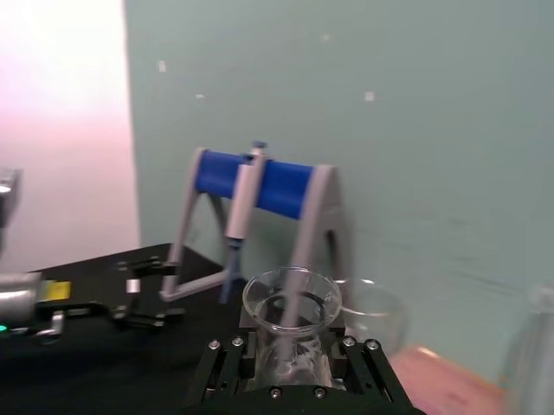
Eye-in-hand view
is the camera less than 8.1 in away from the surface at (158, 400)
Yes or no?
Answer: No
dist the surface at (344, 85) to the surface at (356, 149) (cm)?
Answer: Around 9.0 cm.
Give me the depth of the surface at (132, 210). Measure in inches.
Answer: Its depth is about 43.1 in.
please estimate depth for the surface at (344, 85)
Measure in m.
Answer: Roughly 0.471 m.
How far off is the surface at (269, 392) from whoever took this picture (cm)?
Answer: 10.2 cm or so.
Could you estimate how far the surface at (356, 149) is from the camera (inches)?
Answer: Approximately 18.6 in.
